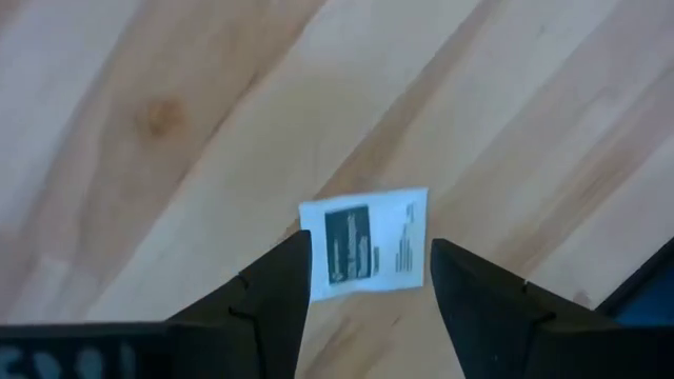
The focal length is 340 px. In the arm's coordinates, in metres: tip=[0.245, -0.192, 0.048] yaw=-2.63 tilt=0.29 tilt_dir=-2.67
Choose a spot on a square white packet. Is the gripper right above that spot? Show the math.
Square white packet: at (369, 242)
Where the gripper would land: (336, 204)
Offset right in the image: about 0.015 m
Offset up in the image: about -0.021 m
Image right, in the arm's axes = (cos(yaw), sin(yaw)) = (cos(-2.63), sin(-2.63)) = (-0.872, -0.490)
Image up, in the arm's axes = (-sin(yaw), cos(yaw)) = (0.490, -0.872)
Move = offset right * image right + offset up * image up = 0.015 * (-0.872, -0.490) + (-0.021) * (0.490, -0.872) = (-0.023, 0.011) m
Goal = tip + move = (0.245, -0.192) + (-0.023, 0.011) = (0.222, -0.181) m
Distance to move = sqrt((-0.023)^2 + 0.011^2) = 0.025 m
Lined up (within 0.02 m)? 0.025 >= 0.02, so no
